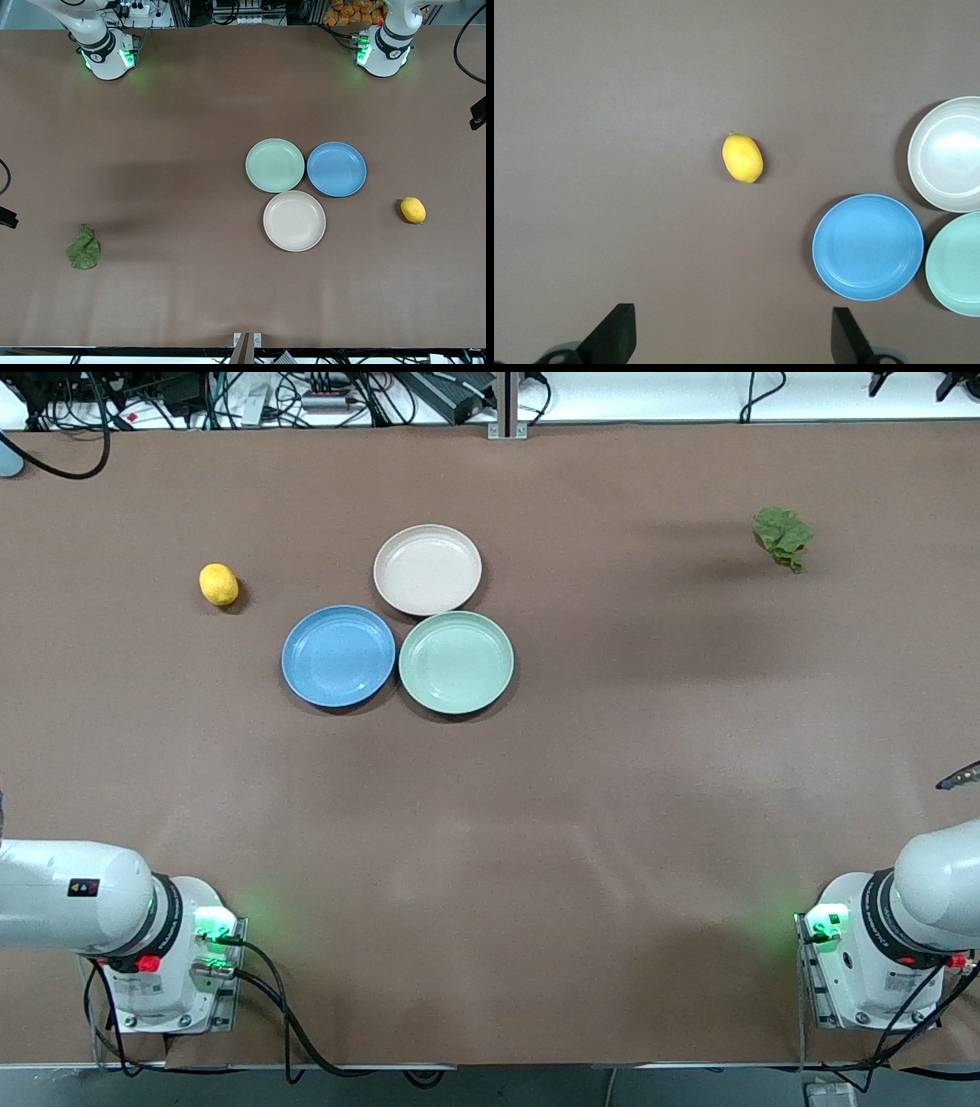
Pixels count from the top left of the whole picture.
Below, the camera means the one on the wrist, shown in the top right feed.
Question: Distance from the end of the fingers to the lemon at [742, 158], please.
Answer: Around 39.4cm to the lemon at [742, 158].

